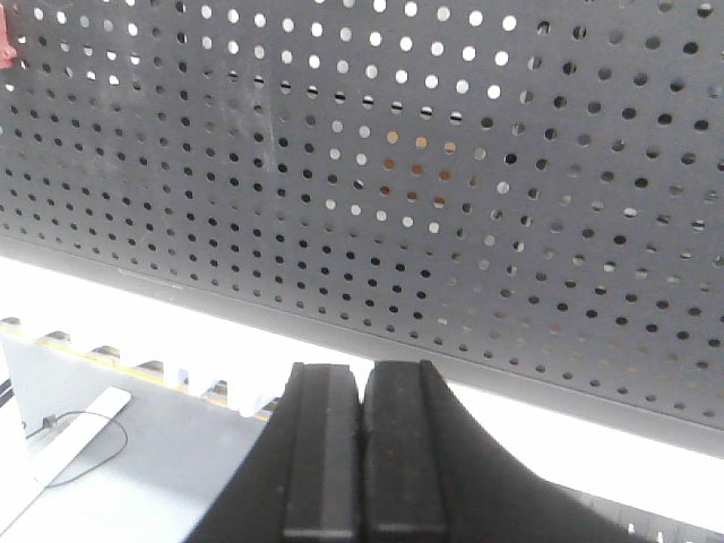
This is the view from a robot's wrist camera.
1. Distance between the board at pixel (475, 170) and the spot at (191, 277) please
Tell me briefly.
roughly 8.5 inches
2. Judge whether the board at pixel (475, 170) lies more than 5 inches away from the camera.
Yes
3. What's the range from the camera to the spot at (246, 198)? Tell me briefly.
Estimated at 14.1 inches.
4. The spot at (141, 34) and the spot at (510, 502): which one is nearer to the camera? Tell me briefly.
Closer: the spot at (510, 502)
5. From the camera, how far is the spot at (191, 277)? Tell me briefly.
15.8 inches.
6. Camera-to-spot at (236, 222) range? Tell me briefly.
Looks like 14.5 inches.
7. How far is the spot at (510, 502) from the spot at (246, 198)? Tell me briefly.
Best guess: 12.3 inches.
8. Tell me how far into the scene the spot at (70, 109) sits, measured from the camera. Answer in a sentence.
It's roughly 14.4 inches from the lens.
